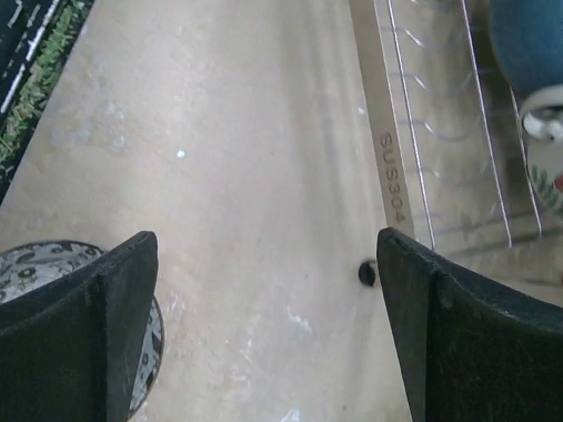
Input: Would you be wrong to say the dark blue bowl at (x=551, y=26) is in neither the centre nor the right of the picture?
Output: yes
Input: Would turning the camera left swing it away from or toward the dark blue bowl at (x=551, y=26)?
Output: away from
